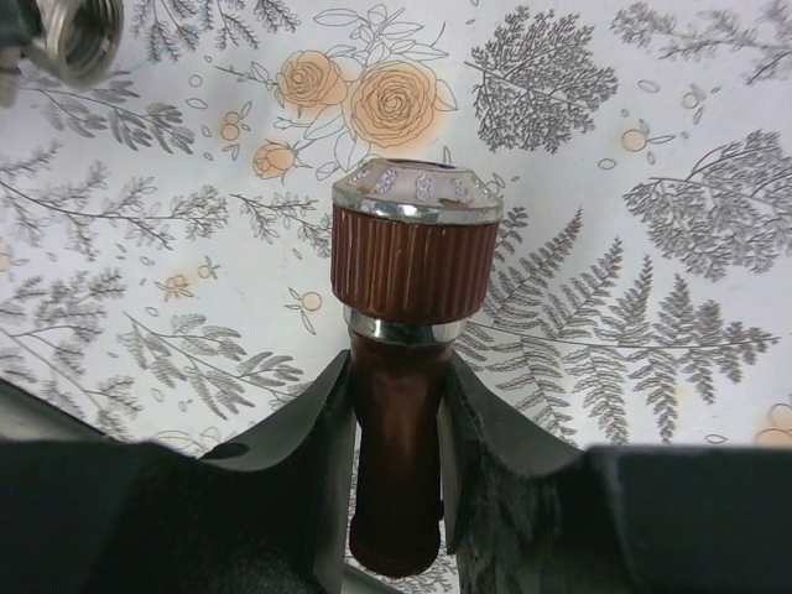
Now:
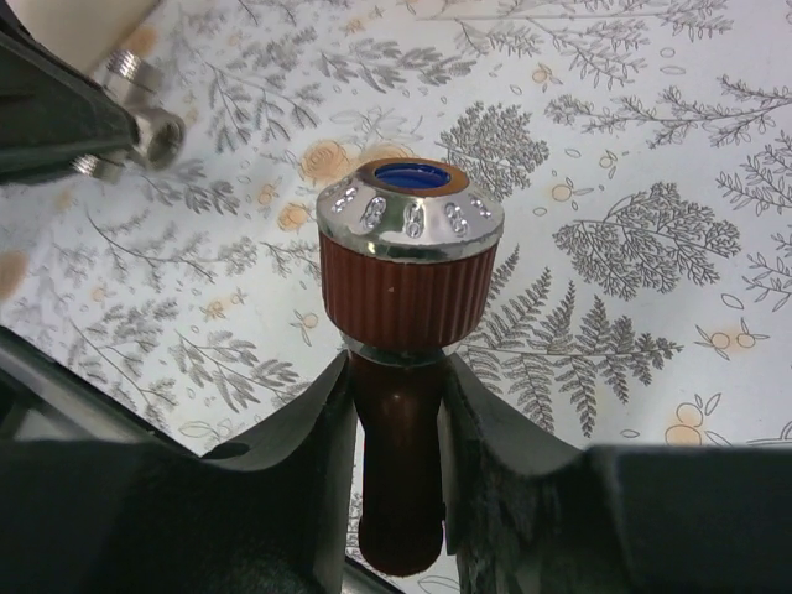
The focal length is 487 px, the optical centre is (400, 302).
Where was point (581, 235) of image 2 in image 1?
[658, 198]
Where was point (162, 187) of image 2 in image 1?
[74, 109]
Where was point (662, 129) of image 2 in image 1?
[763, 58]
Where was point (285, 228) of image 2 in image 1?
[263, 175]
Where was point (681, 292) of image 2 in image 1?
[779, 272]
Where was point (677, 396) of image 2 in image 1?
[771, 396]
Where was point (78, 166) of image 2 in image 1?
out of view
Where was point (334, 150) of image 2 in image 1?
[324, 66]
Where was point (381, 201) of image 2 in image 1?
moved
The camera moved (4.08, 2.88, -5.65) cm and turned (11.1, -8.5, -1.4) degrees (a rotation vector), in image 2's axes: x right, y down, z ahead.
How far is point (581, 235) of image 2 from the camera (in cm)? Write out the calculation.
In image 1: (658, 198)
Lens distortion: small
Corrected for the turn = (658, 198) rotated by (-11.1, 8.5, 1.4) degrees = (754, 296)
Parallax in x = 754 - 581 = 173 px
Pixels from centre = 754 - 400 = 354 px
Depth = (focal length × move right - pixels from centre × move ahead) / parallax = (487 × 4.08 - 354 × (-5.65)) / 173 = (1986.96 - (-2000.1)) / 173 = 3987.06 / 173 = 23.0 cm
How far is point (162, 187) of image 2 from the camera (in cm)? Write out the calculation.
In image 1: (74, 109)
Lens distortion: small
Corrected for the turn = (74, 109) rotated by (-11.1, 8.5, 1.4) degrees = (187, 216)
Parallax in y = 216 - 187 = 29 px
Pixels from centre = 216 - 302 = -86 px
Depth = (focal length × move down - pixels from centre × move ahead) / parallax = (487 × 2.88 - (-86) × (-5.65)) / 29 = (1402.56 - 485.9) / 29 = 916.66 / 29 = 31.6 cm
